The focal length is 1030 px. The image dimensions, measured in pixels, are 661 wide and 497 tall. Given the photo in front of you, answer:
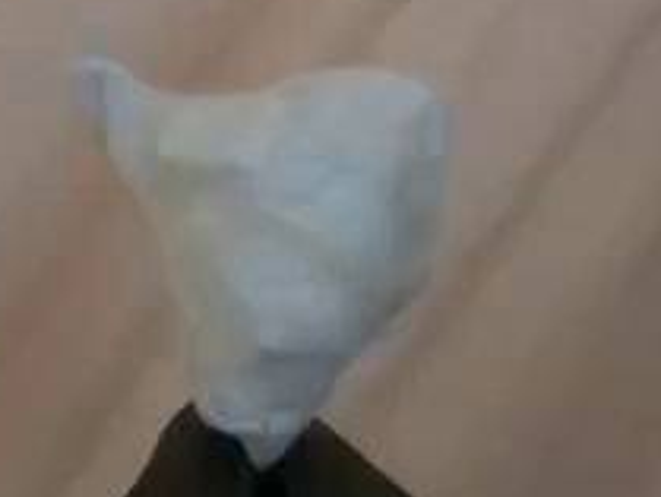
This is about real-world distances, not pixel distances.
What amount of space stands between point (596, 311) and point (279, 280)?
88mm

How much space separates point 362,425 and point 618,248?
0.170 ft

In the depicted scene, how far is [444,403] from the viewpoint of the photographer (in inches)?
6.49

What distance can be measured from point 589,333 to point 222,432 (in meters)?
0.092

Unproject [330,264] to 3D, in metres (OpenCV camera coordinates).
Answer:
(0.000, 0.002, 0.101)

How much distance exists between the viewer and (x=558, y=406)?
170 mm

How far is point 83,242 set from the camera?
0.153 meters

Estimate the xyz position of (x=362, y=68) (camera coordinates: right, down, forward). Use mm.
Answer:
(4, -29, 169)

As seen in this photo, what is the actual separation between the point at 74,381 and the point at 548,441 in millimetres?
75

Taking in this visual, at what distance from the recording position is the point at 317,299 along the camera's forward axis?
10.0 centimetres

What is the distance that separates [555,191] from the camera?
175 millimetres

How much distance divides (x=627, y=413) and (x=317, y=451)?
9.3 cm

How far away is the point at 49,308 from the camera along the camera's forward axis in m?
0.150

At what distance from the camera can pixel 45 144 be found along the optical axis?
6.05 inches

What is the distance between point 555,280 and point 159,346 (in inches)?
2.55

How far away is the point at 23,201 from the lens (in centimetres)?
15.2

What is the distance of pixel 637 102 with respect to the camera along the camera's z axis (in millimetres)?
181

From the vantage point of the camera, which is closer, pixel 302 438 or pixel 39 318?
pixel 302 438

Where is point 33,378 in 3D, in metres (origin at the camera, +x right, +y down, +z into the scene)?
(-0.045, 0.019, 0.148)
